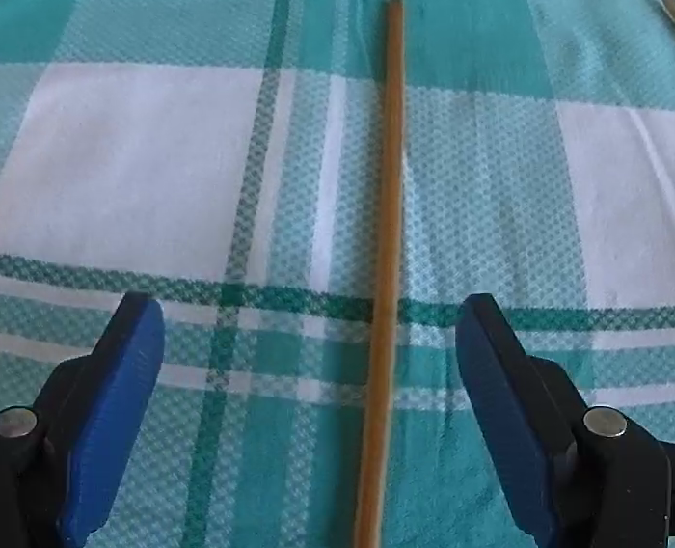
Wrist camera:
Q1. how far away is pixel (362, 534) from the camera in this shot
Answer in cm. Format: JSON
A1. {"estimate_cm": 12.9}

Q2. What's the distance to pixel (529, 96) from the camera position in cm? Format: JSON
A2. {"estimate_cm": 18.8}

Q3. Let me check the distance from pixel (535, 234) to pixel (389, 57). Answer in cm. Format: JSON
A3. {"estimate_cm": 7.8}

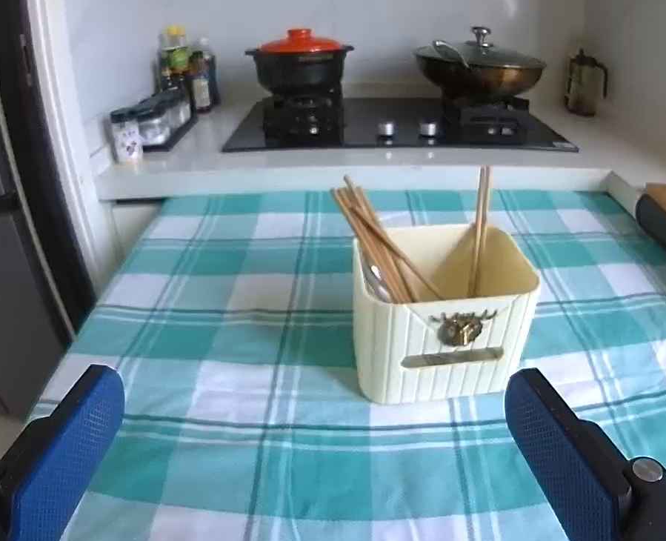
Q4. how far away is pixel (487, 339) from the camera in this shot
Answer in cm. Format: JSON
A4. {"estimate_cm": 39.0}

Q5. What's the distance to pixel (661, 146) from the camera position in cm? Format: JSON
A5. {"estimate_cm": 85.4}

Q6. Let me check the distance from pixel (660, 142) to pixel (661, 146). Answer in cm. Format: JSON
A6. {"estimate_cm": 1.3}

